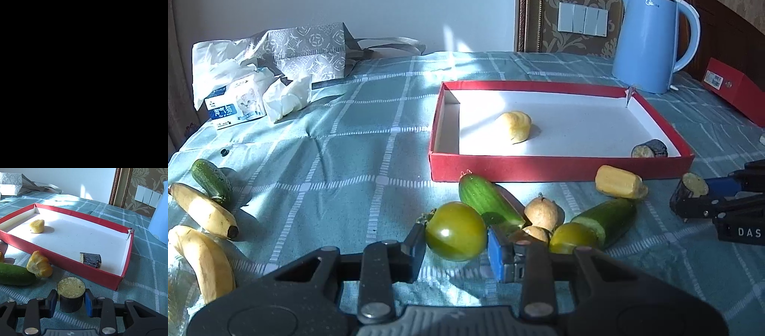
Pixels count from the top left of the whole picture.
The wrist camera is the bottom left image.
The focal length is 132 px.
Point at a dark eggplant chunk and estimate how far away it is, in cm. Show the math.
Location: (91, 258)
Endpoints: (79, 259), (101, 261)
Size in pixels = √((101 - 79)² + (261 - 259)²) = 22 px
Real size ≈ 3.6 cm
Distance from the camera = focal length · real size / size in pixels = 132 · 3.6 / 22 = 21.6 cm
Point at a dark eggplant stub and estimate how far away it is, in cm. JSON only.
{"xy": [71, 294], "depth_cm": 13.0}
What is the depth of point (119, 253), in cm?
28.5
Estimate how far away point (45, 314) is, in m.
0.090
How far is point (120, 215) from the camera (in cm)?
49.8
